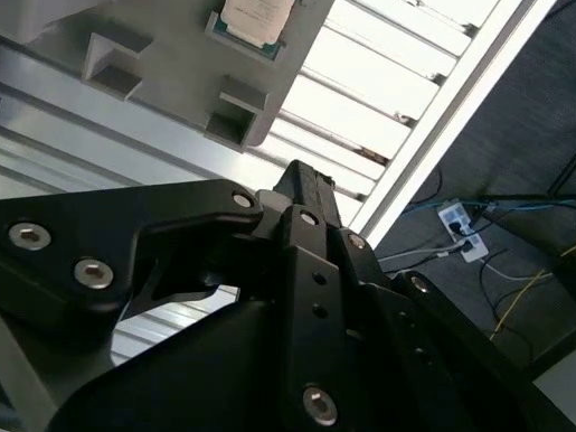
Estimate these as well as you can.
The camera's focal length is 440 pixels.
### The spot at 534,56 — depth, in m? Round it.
1.12m

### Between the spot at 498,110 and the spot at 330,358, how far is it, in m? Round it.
1.29m

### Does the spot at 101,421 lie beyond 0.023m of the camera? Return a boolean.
True

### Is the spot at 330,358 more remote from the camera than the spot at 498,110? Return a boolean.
False

